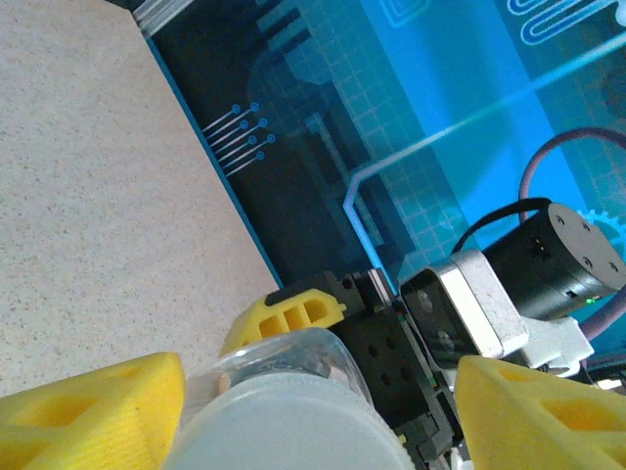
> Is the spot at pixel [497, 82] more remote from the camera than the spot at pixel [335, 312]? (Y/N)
Y
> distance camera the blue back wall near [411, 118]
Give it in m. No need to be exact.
0.71
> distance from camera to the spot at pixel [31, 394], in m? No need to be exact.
0.07
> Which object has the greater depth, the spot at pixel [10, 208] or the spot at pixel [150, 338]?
spot at pixel [150, 338]
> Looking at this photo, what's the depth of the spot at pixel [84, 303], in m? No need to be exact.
0.43
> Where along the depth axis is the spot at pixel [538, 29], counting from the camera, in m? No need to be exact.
0.62
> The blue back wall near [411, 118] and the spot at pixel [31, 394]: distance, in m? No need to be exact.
0.73
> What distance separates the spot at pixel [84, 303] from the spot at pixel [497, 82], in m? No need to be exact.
0.71
